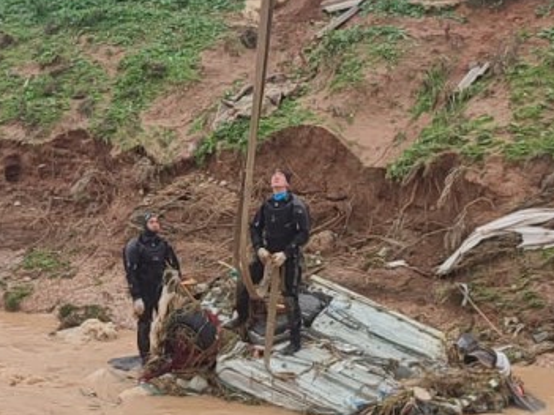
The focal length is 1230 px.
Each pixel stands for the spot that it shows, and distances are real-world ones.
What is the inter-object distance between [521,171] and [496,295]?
146cm

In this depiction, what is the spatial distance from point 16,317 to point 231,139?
320 cm

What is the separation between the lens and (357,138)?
1363cm

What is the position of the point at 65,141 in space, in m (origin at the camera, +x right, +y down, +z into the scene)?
(-2.61, -0.82, 15.02)

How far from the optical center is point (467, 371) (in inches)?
388

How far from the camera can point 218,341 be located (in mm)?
10335

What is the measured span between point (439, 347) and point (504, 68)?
15.1 feet

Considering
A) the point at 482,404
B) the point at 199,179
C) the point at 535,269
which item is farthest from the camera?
the point at 199,179

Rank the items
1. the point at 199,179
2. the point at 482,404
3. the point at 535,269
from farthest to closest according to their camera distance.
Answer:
1. the point at 199,179
2. the point at 535,269
3. the point at 482,404

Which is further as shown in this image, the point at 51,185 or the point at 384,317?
the point at 51,185

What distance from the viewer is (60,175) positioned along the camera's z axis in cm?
1493

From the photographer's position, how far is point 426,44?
14608 mm

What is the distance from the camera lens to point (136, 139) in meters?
14.7

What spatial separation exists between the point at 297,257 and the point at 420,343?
123 cm

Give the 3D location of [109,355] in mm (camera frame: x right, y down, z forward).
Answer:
(-1571, 1394, 11506)

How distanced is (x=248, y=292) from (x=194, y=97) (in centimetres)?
537

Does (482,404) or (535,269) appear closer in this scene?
(482,404)

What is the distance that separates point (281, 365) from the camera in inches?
398

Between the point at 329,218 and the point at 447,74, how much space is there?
2.29 metres

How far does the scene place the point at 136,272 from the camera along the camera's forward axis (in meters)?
10.5

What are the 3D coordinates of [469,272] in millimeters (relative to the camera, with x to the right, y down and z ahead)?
(1859, 624, 12012)

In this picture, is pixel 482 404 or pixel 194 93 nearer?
pixel 482 404

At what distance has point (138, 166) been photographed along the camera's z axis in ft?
47.2
